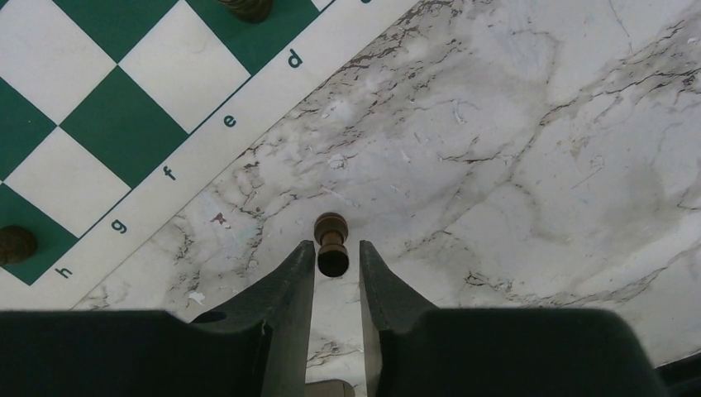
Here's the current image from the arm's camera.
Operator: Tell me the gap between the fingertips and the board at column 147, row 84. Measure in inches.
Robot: About 4.0 inches.
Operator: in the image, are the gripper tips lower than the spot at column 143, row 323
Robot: No.
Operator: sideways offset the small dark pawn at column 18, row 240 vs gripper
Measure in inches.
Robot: 5.5 inches left.
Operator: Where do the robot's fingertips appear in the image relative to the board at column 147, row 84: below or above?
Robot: In the image, the robot's fingertips are below the board at column 147, row 84.
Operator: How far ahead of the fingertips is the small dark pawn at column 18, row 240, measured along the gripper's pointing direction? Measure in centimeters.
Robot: 0.8 centimeters ahead.
